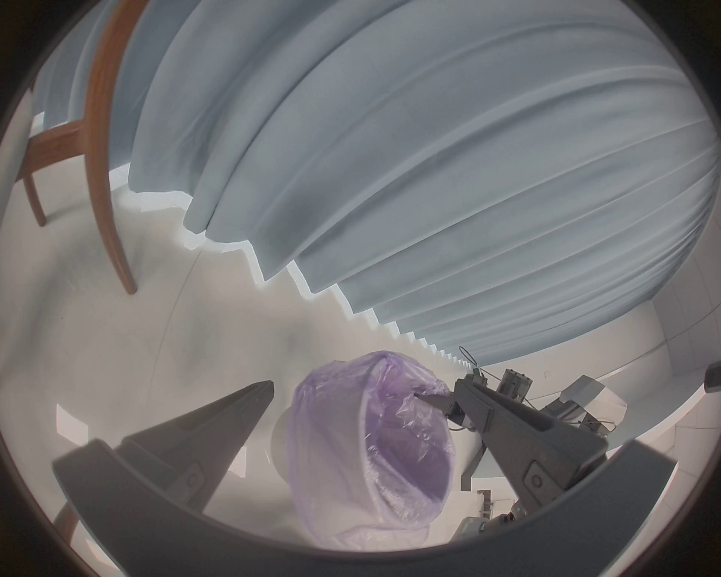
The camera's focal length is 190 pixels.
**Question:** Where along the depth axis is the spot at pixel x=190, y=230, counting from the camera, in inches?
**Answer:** 14.7

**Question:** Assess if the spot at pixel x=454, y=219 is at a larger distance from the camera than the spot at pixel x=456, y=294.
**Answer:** Nope

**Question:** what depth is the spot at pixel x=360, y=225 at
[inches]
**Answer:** 19.5

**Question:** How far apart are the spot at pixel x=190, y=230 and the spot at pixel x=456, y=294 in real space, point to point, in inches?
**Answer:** 34.0

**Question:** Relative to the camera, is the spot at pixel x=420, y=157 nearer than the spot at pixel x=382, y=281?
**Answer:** Yep

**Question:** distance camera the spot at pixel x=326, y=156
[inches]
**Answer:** 13.4

